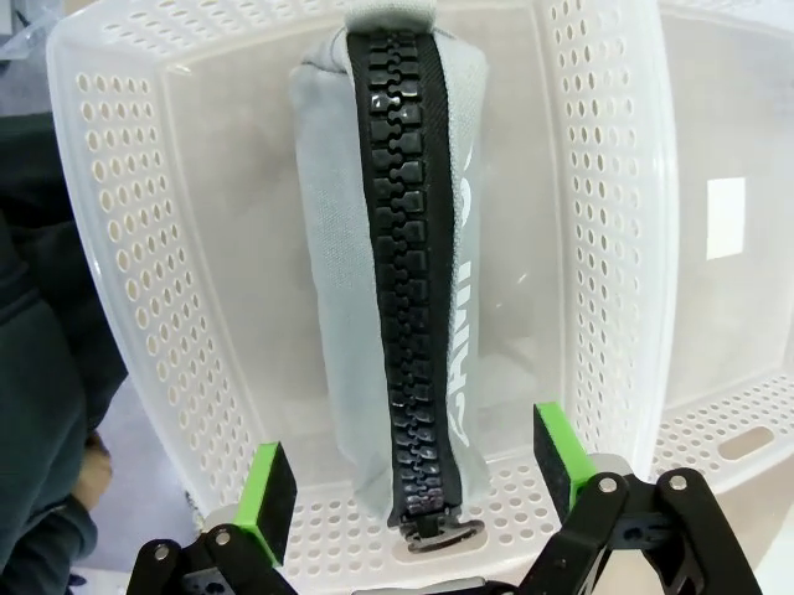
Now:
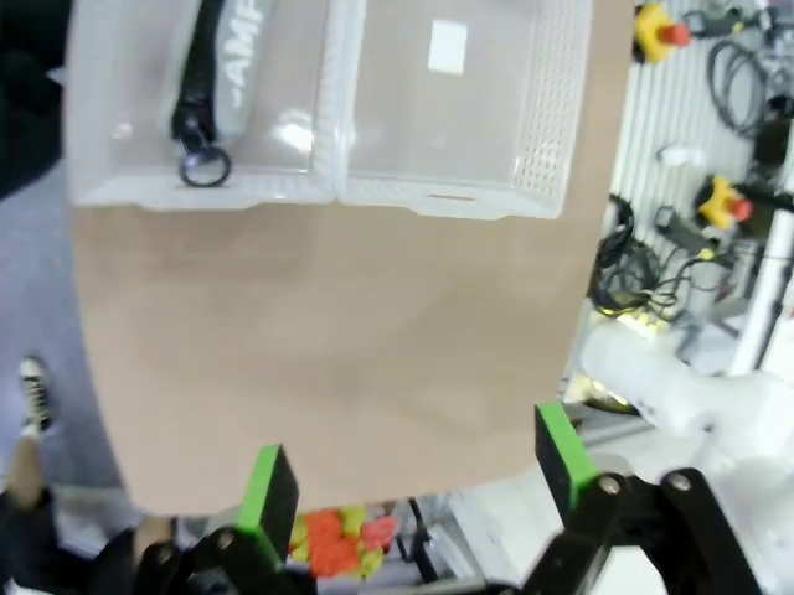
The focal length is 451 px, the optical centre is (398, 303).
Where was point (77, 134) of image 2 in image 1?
hidden
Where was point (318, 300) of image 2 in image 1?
hidden
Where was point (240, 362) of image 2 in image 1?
out of view
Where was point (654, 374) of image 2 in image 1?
out of view
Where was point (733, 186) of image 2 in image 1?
out of view
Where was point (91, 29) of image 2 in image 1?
[167, 383]
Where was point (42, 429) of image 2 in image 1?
hidden
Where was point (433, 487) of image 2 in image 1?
out of view
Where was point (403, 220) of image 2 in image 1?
hidden
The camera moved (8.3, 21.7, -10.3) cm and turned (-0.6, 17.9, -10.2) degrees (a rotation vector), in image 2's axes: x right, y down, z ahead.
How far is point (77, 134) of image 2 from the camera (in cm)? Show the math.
Same point in image 1: hidden, so can't triangulate
Depth ≈ 26.1 cm
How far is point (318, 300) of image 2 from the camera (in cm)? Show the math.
Same point in image 1: hidden, so can't triangulate
Depth ≈ 45.0 cm
